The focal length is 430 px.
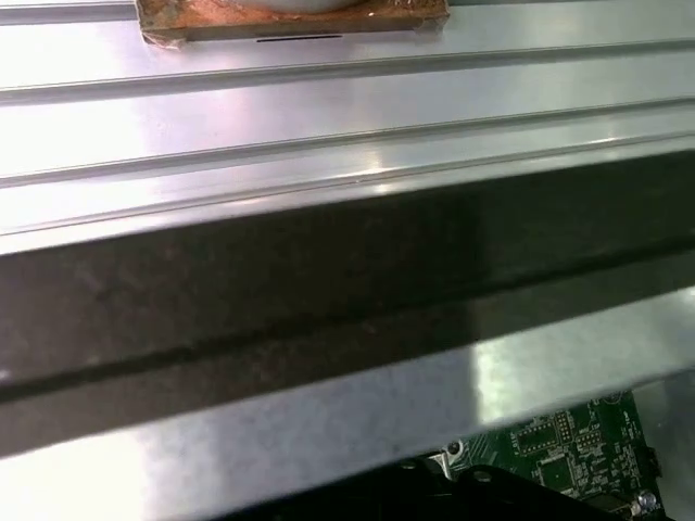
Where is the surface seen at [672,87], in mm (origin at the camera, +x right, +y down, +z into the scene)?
(212, -115, 276)

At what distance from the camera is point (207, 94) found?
0.208m

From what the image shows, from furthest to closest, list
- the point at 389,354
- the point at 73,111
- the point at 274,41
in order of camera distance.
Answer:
the point at 274,41, the point at 73,111, the point at 389,354

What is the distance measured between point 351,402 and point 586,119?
0.958 ft

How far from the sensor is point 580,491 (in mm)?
192

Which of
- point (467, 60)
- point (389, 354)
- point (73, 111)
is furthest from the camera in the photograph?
point (467, 60)

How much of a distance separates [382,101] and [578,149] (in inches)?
4.91

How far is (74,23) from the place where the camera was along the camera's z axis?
196 millimetres

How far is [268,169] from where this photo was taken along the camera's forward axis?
21.7 centimetres

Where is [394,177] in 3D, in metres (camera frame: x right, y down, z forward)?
(0.027, -0.047, 0.234)

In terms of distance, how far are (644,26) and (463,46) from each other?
131mm

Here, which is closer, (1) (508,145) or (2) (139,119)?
(2) (139,119)

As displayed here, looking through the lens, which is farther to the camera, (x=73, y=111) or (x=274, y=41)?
(x=274, y=41)

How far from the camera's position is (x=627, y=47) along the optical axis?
10.53 inches

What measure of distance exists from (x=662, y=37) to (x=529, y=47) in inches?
4.01

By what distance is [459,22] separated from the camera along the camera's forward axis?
0.241 m

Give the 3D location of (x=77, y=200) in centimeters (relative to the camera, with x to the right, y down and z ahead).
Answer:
(-12.2, -3.0, 19.5)

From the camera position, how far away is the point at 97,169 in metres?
0.196

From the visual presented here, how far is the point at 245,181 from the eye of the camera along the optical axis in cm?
21.4

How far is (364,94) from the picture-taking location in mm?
228

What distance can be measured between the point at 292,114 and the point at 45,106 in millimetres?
111

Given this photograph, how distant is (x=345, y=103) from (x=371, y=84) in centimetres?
1.8

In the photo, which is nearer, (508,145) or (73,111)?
(73,111)
